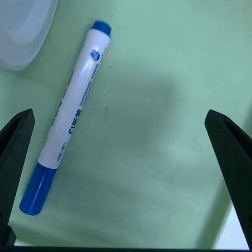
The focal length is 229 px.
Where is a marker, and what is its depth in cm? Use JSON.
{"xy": [70, 112], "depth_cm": 16.3}
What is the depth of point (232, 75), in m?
0.177
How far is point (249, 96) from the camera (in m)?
0.178
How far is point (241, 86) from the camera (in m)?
0.177
